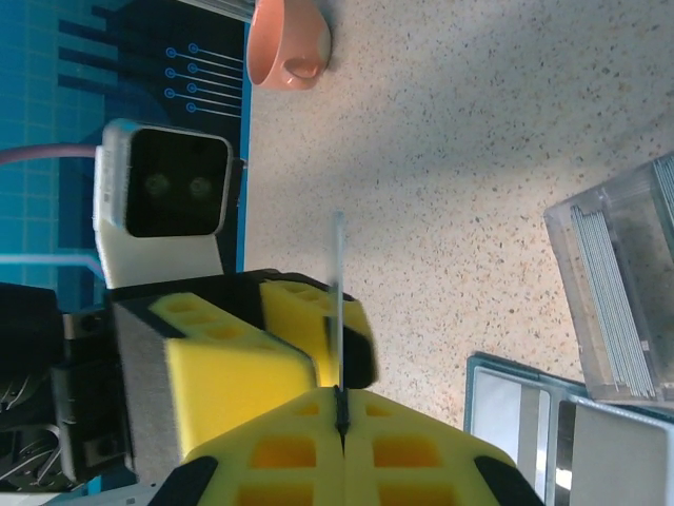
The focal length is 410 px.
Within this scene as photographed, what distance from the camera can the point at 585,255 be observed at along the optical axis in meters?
0.251

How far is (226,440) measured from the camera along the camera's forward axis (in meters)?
0.068

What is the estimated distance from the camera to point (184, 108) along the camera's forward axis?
768 mm

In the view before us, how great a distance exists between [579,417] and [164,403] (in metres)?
0.237

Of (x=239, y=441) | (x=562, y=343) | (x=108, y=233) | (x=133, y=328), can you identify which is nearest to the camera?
(x=239, y=441)

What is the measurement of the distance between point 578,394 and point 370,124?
0.320 meters

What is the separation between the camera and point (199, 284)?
17.1cm

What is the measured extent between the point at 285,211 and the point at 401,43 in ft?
0.959

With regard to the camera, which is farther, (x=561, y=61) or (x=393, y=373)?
(x=393, y=373)

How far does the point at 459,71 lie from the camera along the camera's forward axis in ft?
1.114

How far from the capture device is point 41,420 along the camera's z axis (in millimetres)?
208

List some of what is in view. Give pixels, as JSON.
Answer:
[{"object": "card", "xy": [338, 285]}]

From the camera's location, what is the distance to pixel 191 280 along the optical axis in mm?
170

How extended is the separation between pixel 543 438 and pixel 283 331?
203 millimetres

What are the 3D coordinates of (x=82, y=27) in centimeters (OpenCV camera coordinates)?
(-42.4, -38.0, 67.6)

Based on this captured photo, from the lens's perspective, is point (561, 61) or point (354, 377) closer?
point (354, 377)

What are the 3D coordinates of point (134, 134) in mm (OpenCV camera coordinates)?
(-74, -44, 148)

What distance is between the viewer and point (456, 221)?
33.9 centimetres
